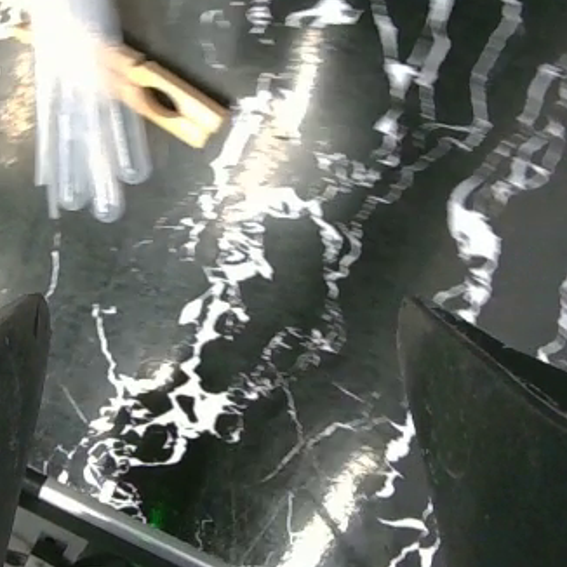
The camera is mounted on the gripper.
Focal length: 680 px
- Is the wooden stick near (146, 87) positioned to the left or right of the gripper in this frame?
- Left
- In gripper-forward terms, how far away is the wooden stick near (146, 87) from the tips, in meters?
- About 0.127 m
